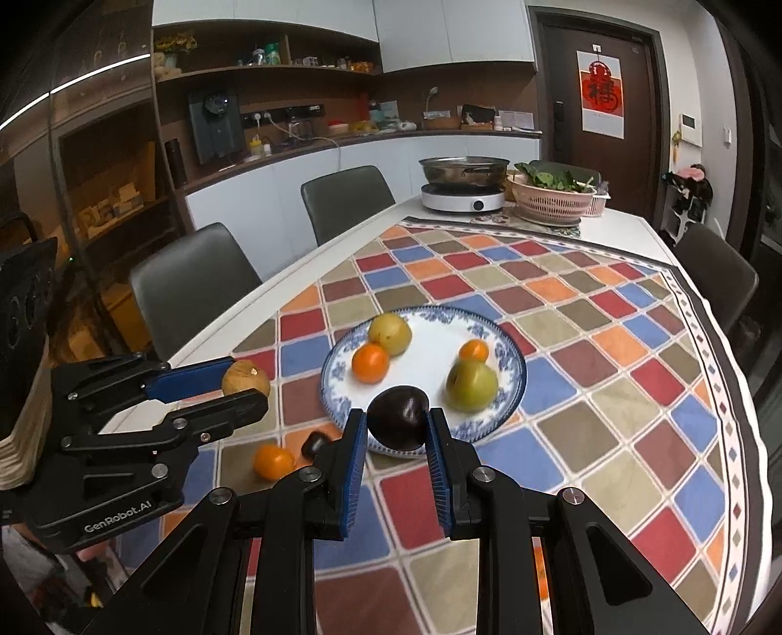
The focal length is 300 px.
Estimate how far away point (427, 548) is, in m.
0.18
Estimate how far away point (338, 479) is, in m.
0.08
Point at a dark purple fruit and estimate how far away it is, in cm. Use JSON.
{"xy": [399, 417], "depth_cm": 11.1}
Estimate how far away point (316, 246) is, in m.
1.30
